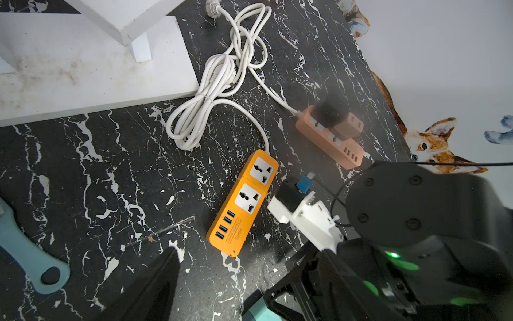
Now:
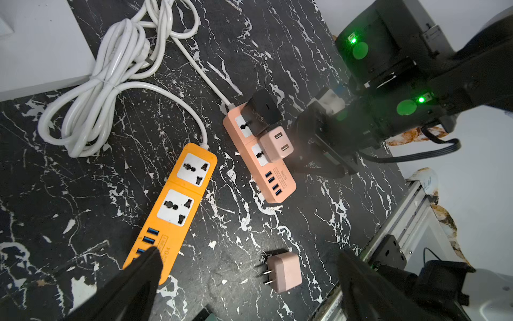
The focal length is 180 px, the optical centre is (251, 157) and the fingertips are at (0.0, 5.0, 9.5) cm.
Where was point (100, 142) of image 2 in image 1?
[197, 141]
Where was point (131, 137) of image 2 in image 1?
[214, 140]
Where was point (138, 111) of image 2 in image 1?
[220, 121]
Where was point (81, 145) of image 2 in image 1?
[191, 141]
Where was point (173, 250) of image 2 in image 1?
[244, 231]
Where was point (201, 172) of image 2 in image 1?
[266, 173]
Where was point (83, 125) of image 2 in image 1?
[189, 127]
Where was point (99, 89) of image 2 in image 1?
[201, 102]
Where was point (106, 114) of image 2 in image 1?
[205, 120]
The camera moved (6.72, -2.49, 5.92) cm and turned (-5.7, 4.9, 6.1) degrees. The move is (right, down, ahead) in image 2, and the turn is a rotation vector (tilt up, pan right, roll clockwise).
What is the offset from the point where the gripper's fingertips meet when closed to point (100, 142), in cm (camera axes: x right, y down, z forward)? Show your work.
Same point in image 1: (197, 141)
Lens distortion: small
Without the rotation = (197, 141) rotated by (5.7, -4.9, -6.1) degrees = (176, 129)
Parallax in x = 176 - 100 = 76 px
Pixels from centre = 176 - 251 = -75 px
Depth = (focal length × move right - pixels from centre × move ahead) / parallax = (180 × 6.72 - (-75) × 5.92) / 76 = (1209.6 - (-444)) / 76 = 1653.6 / 76 = 21.8 cm
Right of the camera = (x - centre x) × depth / focal length = (100 - 251) × 21.8 / 180 = -18.3 cm
Down from the camera = (y - centre y) × depth / focal length = (142 - 157) × 21.8 / 180 = -1.8 cm
Offset = (right, down, depth) - fingertips = (-18.3, -1.8, 21.8) - (0.0, 5.0, 9.5) = (-18.3, -6.8, 12.3) cm
Is that point where the fingertips would close? no
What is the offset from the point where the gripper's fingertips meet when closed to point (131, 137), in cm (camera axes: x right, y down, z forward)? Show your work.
Same point in image 1: (214, 140)
Lens distortion: small
Without the rotation = (214, 140) rotated by (5.7, -4.9, -6.1) degrees = (194, 126)
Parallax in x = 194 - 131 = 63 px
Pixels from centre = 194 - 251 = -57 px
Depth = (focal length × move right - pixels from centre × move ahead) / parallax = (180 × 6.72 - (-57) × 5.92) / 63 = (1209.6 - (-337.44)) / 63 = 1547.04 / 63 = 24.6 cm
Right of the camera ≈ -16.5 cm
Down from the camera ≈ -2.6 cm
Offset = (right, down, depth) - fingertips = (-16.5, -2.6, 24.6) - (0.0, 5.0, 9.5) = (-16.5, -7.6, 15.1) cm
Is that point where the fingertips would close? no
